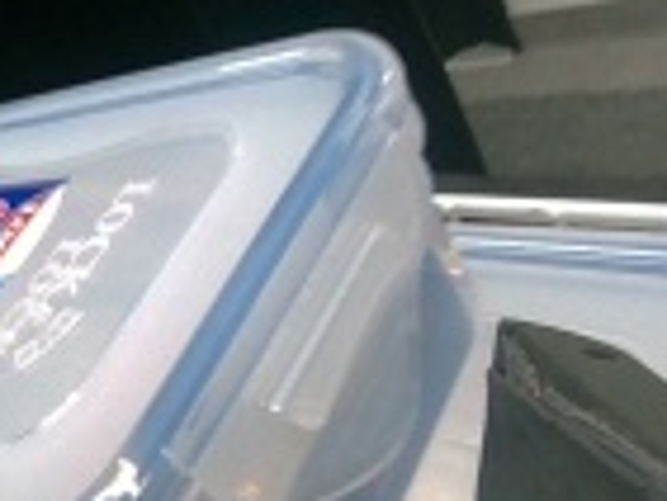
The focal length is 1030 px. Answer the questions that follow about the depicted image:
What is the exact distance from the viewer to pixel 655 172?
1608 millimetres

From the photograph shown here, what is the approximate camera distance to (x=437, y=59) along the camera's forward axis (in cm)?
146.0

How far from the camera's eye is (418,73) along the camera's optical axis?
1472mm

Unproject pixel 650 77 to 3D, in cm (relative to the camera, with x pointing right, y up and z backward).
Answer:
(47.4, 26.1, -174.4)

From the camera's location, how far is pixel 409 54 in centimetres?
145.8

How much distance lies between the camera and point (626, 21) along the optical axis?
1.87 metres

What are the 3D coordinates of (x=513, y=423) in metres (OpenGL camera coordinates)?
(0.016, -0.016, -0.100)

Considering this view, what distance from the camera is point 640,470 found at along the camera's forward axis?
0.268 ft

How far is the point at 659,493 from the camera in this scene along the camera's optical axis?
0.260ft

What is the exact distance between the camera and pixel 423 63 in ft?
4.81

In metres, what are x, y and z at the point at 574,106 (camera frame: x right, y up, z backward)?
(0.372, 0.226, -1.781)

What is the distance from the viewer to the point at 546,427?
9.4cm
